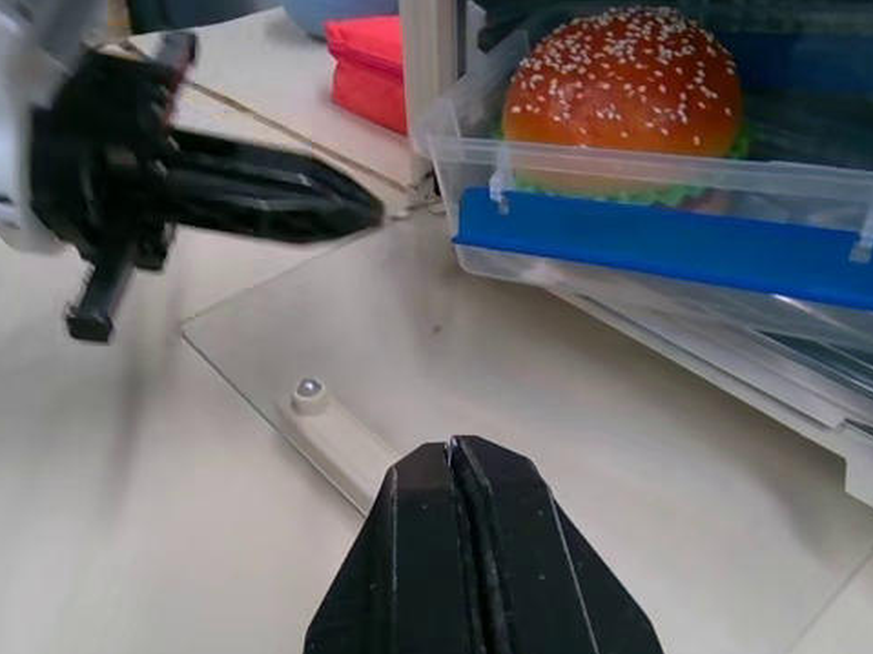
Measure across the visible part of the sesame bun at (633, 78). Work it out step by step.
Actual size ≈ 8.3 cm
Edges: (515, 70), (739, 86)
Size in pixels = sqrt((739 - 515)^2 + (86 - 70)^2) = 225 px
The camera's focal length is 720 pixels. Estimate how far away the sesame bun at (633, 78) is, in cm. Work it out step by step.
Distance from the camera = focal length * actual size / size in pixels = 720 * 8.3 / 225 = 26.6 cm
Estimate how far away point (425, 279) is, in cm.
35.4
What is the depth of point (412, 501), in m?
0.074
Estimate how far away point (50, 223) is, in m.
0.223
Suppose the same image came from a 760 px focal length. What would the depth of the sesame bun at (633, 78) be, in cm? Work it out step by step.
Distance from the camera = focal length * actual size / size in pixels = 760 * 8.3 / 225 = 28.0 cm
